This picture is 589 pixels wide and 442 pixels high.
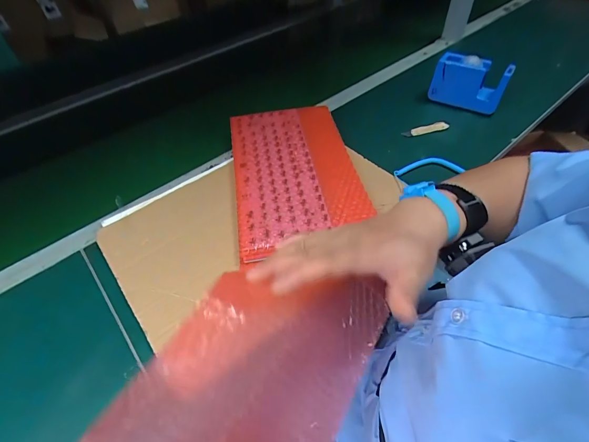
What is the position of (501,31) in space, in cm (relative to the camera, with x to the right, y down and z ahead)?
(64.0, -58.5, 96.9)

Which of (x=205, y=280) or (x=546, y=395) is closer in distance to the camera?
(x=546, y=395)

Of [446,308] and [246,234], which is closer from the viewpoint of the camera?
[446,308]

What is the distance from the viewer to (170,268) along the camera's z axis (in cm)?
41.3

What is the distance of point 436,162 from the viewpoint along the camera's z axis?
1.719 feet

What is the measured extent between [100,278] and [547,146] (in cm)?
192.5

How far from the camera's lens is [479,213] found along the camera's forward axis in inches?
12.74

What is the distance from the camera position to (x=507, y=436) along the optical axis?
0.168 metres

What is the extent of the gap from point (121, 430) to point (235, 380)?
0.223 ft

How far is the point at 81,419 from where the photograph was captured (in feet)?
1.052

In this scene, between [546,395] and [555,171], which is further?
[555,171]

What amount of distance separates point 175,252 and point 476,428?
37.5 cm

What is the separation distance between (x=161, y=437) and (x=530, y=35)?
1.415m

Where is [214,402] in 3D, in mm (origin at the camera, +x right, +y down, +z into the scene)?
(-52, 117, 202)

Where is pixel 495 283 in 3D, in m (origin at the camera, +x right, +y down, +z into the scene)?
(0.153, 0.048, 0.240)

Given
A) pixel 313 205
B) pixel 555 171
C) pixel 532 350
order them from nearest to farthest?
pixel 532 350 < pixel 555 171 < pixel 313 205

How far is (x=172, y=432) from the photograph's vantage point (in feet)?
0.622

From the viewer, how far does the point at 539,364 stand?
0.187 metres

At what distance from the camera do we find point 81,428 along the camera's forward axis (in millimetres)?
316

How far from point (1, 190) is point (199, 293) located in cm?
58.2

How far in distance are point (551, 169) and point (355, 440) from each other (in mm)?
404

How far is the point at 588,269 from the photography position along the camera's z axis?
20.3 cm

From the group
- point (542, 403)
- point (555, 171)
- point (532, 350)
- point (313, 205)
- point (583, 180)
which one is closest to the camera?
point (542, 403)
